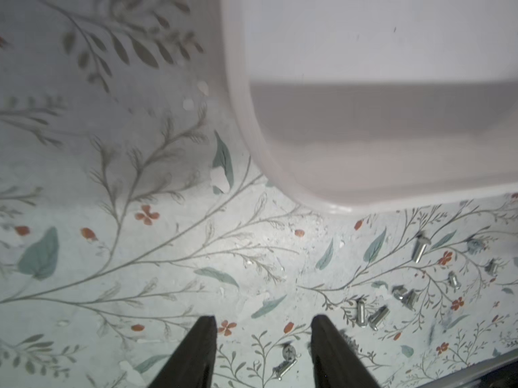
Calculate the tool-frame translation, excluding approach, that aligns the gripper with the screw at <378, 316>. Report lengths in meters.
You'd move 0.101 m to the right and 0.097 m down.
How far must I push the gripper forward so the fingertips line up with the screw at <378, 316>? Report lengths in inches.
I'd say 3.1 in.
